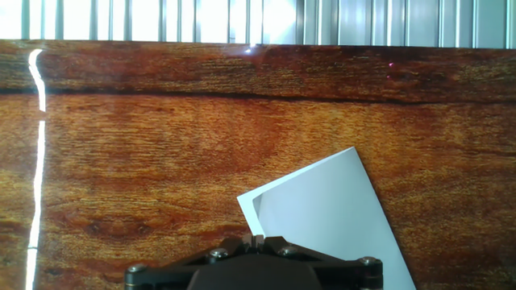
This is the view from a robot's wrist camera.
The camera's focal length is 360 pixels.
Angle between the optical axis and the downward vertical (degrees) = 1
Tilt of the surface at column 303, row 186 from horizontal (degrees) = 0
